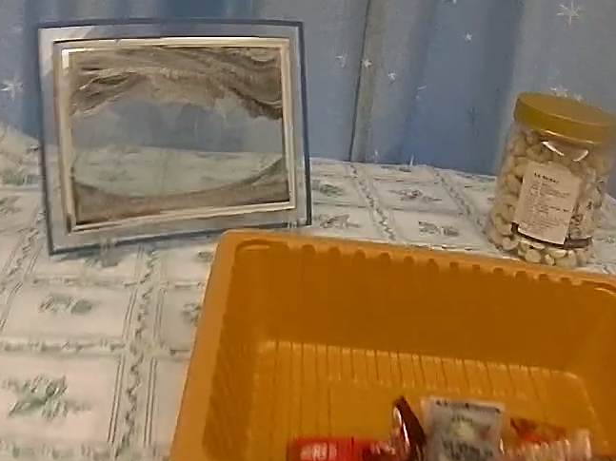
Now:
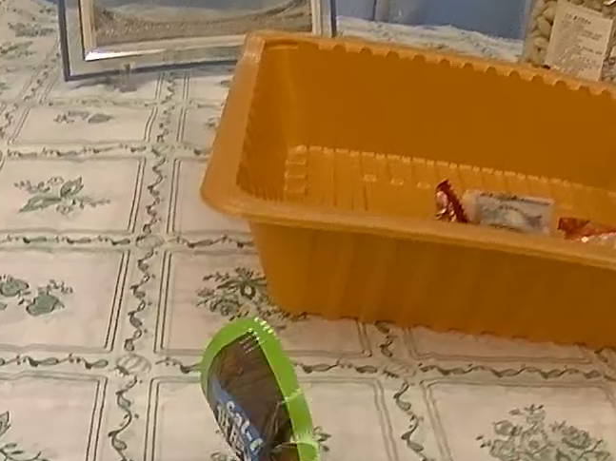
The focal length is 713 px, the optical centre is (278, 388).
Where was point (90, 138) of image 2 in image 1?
[73, 331]
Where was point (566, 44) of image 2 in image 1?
[535, 203]
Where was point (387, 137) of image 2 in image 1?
[353, 332]
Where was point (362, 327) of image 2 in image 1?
out of view
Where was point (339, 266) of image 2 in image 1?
out of view
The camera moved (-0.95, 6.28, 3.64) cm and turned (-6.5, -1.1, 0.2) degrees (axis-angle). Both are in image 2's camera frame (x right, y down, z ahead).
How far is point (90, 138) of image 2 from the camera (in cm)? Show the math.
In image 1: (73, 331)
Lens distortion: too large to triangulate
Depth: about 39.0 cm
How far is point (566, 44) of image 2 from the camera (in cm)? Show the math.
In image 1: (535, 203)
Lens distortion: too large to triangulate
Depth: about 50.8 cm
